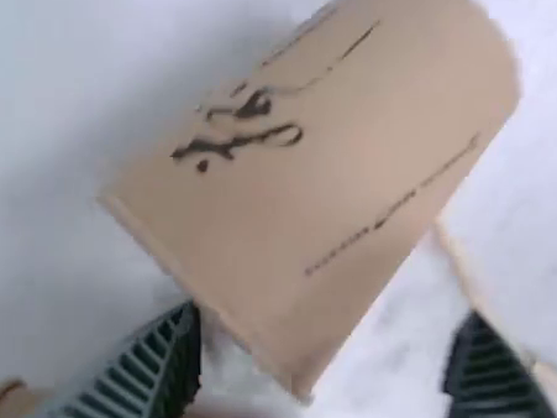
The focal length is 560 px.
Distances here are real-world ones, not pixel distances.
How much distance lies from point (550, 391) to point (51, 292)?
0.146m

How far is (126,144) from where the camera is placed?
0.157 meters

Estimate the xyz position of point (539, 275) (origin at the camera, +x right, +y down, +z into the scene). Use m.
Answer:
(0.074, 0.019, 0.170)

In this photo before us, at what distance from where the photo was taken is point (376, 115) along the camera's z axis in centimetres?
10.7

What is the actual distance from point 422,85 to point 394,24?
0.014m

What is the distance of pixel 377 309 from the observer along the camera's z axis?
6.46 inches

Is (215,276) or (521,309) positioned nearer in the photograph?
(215,276)

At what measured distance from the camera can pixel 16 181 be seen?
15.3 cm

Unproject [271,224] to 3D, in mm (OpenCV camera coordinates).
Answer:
(-1, 3, 100)

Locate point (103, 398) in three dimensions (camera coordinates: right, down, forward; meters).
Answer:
(-0.030, 0.032, 0.092)

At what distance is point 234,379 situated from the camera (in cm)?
16.1

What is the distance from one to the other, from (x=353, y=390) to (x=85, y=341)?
7.8 cm

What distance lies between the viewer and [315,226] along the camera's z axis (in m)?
0.102

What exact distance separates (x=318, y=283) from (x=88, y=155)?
3.36 inches

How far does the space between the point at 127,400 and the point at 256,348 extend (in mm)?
24

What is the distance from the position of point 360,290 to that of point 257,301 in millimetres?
21

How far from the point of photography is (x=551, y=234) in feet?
0.560

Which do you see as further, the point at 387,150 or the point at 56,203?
the point at 56,203

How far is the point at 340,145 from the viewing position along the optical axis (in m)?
0.105

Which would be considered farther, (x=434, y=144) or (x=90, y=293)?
(x=90, y=293)

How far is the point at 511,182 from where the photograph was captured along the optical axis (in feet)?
0.555
